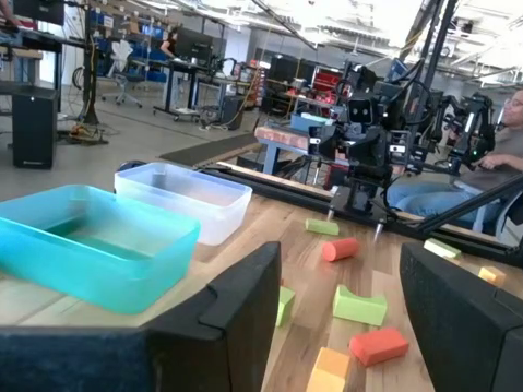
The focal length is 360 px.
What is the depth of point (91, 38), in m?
3.766
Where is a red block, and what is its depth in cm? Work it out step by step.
Pixel: (376, 346)
Opposite edges: (374, 331), (384, 361)
Apparent size = sqrt((384 - 374)^2 + (361 - 331)^2) = 32 px
Physical size: about 3.2 cm
Depth = focal length * physical size / apparent size = 360 * 3.2 / 32 = 36.0 cm
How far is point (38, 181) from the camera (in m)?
2.611
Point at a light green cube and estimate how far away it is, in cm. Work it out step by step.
Pixel: (359, 309)
Opposite edges: (334, 299), (386, 312)
Apparent size = sqrt((386 - 334)^2 + (312 - 299)^2) = 54 px
Physical size: about 6.4 cm
Depth = focal length * physical size / apparent size = 360 * 6.4 / 54 = 42.7 cm
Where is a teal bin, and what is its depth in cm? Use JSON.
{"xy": [97, 257], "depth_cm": 32.6}
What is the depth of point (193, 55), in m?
4.490
